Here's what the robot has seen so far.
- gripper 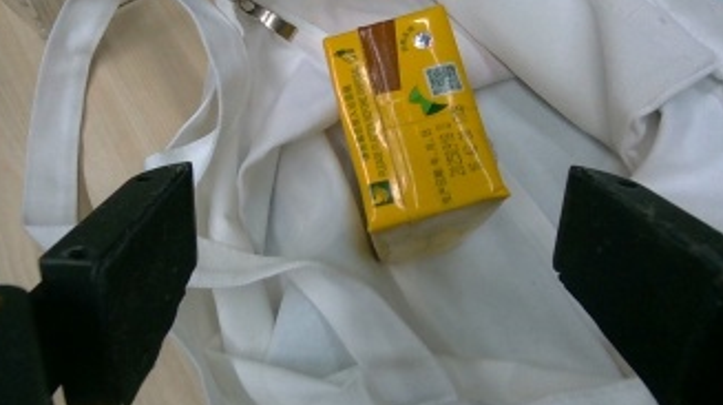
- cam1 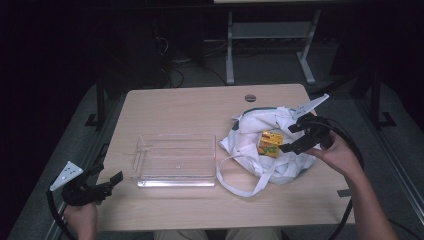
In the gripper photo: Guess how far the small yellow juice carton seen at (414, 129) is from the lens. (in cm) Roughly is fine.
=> 14 centimetres.
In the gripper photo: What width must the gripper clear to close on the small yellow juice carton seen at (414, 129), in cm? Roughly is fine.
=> 4 centimetres.
